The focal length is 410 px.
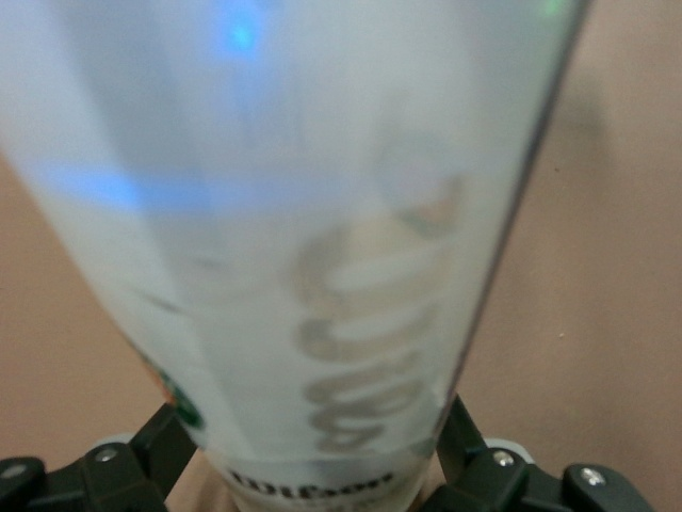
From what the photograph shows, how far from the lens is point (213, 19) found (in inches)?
5.81

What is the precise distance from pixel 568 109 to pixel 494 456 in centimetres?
37.6

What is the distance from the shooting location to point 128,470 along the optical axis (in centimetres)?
9.9

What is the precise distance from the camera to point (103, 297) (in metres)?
0.199

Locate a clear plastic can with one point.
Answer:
[310, 245]

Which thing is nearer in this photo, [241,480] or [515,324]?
[241,480]

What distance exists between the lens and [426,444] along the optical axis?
136 millimetres

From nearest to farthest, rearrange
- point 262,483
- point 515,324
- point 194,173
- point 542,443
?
point 262,483
point 194,173
point 542,443
point 515,324

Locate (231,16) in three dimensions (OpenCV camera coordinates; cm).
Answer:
(-4.1, -8.9, 14.9)

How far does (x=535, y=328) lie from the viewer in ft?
0.694

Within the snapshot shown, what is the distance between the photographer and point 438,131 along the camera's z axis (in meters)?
0.202

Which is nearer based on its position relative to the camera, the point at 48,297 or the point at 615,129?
the point at 48,297

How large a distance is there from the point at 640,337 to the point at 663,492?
7.5 cm

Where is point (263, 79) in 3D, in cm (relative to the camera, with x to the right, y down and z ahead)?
(-3.0, -6.7, 15.2)

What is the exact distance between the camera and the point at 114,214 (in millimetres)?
151

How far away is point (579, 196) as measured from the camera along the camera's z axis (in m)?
0.288

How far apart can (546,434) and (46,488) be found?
6.90 inches

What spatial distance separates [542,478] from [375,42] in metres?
0.166
